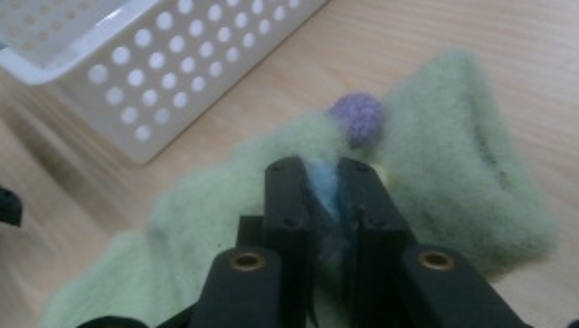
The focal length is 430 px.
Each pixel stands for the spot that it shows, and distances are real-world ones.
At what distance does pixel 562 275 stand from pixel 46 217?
0.889 feet

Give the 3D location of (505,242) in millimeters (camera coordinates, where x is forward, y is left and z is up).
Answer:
(94, -47, -17)

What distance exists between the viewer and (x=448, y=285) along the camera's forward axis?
6.2cm

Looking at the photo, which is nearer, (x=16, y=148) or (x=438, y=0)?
(x=438, y=0)

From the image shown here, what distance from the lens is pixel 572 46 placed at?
0.23m

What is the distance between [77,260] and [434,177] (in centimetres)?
20.6

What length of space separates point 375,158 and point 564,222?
4.71 inches

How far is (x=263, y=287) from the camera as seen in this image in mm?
60

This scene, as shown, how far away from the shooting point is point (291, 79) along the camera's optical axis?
0.28 m

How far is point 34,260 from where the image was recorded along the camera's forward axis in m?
0.24

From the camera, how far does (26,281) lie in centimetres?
23.1

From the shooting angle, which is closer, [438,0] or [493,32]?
[493,32]

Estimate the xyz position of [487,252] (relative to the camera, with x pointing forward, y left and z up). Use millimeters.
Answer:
(96, -44, -20)

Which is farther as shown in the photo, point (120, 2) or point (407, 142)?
point (120, 2)

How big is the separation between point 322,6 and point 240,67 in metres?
0.09

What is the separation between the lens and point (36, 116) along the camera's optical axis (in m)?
0.33

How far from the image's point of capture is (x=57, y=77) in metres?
0.19

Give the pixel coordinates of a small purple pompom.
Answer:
[358,116]

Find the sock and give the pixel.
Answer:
(450, 171)
